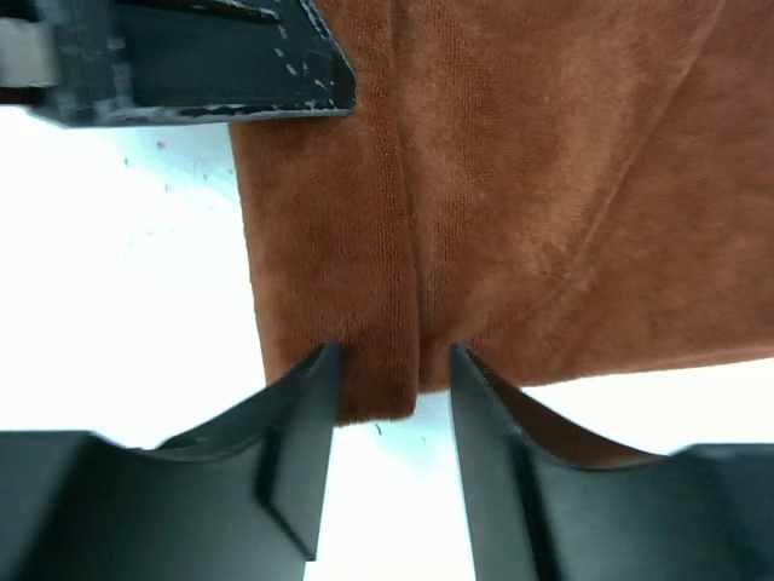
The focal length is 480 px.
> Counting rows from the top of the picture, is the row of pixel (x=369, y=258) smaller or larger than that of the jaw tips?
Smaller
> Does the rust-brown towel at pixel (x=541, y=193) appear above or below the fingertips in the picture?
Above
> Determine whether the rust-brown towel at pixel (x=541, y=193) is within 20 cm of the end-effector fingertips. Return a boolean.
True
